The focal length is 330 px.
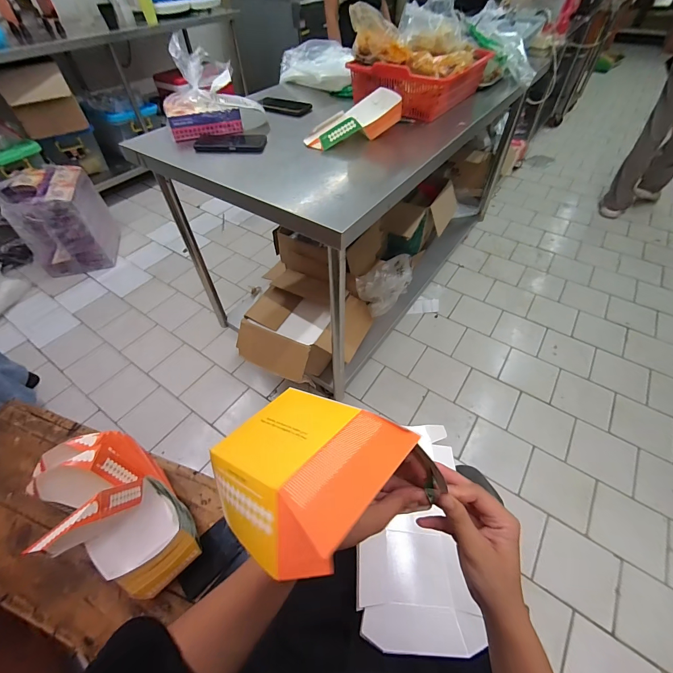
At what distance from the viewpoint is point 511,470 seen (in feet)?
3.71

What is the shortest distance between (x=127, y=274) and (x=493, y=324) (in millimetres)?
2006

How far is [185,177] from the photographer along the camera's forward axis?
2.537 feet

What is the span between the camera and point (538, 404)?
1.29m

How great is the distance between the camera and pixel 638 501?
107.4 centimetres

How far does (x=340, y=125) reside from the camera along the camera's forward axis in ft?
2.66

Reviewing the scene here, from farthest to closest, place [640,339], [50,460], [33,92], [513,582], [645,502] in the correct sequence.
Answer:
[33,92], [640,339], [645,502], [50,460], [513,582]

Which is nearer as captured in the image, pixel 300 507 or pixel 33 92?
pixel 300 507

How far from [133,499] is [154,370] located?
42.84 inches

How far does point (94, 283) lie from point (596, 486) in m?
2.48

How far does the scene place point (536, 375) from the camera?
1.40 m

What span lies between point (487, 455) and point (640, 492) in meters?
0.49

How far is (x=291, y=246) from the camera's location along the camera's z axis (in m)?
1.29

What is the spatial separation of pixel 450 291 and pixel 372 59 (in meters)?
1.10

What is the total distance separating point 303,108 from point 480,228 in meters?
1.55

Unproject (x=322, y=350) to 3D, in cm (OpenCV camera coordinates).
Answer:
(-4.8, 4.8, 107.7)

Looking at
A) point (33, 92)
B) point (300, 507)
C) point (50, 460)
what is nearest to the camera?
point (300, 507)

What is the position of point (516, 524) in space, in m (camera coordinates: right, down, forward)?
(0.165, 0.172, 0.301)

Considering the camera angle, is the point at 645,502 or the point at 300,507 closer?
the point at 300,507

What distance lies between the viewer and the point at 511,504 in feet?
3.52

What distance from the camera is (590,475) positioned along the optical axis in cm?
113.1

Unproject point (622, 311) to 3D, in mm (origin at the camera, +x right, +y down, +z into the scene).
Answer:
(1416, -122, 1624)

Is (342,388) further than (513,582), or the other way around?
(342,388)
